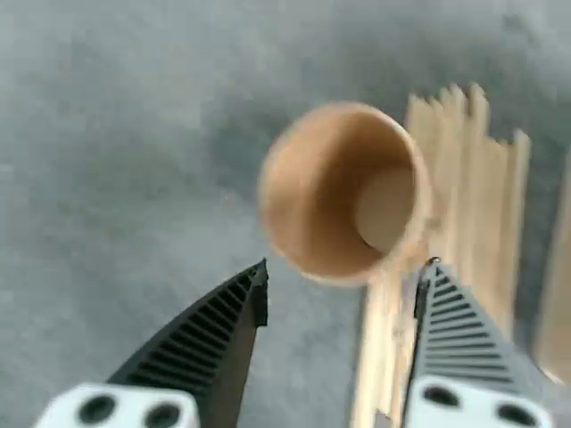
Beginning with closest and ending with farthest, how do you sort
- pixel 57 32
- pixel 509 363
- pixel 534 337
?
pixel 509 363 < pixel 534 337 < pixel 57 32

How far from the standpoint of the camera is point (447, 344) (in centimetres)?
8.8

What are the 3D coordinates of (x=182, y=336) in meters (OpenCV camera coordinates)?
(-0.025, 0.029, 0.097)

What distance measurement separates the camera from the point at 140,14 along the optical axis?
291 mm

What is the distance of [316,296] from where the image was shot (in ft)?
0.82

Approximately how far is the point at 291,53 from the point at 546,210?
0.587 ft

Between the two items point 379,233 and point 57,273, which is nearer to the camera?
point 379,233

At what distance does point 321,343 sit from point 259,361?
0.138ft

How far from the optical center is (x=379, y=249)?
0.797 feet

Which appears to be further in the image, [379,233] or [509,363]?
[379,233]

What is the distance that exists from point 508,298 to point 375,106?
13.5 centimetres

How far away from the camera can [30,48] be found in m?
0.31

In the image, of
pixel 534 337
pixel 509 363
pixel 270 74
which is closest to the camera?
pixel 509 363

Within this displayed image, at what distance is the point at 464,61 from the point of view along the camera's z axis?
23.9cm

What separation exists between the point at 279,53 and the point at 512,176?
161 mm

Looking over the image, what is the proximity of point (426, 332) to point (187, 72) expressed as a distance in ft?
0.81

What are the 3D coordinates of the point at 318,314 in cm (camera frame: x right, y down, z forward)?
(2.1, 6.2, 25.0)

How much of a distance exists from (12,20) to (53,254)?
7.50 inches

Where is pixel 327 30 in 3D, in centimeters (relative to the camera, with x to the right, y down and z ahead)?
(2.7, -11.8, 25.9)

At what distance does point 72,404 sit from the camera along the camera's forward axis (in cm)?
7.2

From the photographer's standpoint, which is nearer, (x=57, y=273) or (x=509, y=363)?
(x=509, y=363)

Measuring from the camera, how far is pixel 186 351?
0.301 ft

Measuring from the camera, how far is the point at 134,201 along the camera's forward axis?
0.28 m
